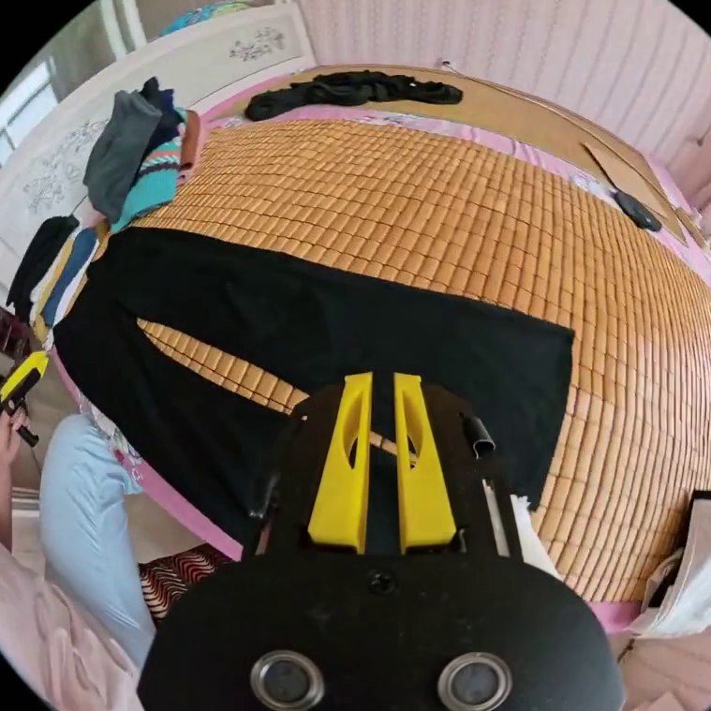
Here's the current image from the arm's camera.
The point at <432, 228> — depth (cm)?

Roughly 34.5 centimeters.

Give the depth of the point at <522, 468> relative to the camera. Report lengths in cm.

The camera is 21.5 centimeters from the point at <522, 468>.

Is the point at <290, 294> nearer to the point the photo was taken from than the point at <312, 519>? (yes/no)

No.

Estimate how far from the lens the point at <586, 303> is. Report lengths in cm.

Around 27.5 centimeters.

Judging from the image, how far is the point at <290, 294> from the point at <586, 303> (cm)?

I get 40.6 centimeters.

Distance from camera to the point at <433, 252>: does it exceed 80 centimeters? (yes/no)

No.

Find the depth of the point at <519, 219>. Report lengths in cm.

The point at <519, 219> sits about 33.8 centimeters away.

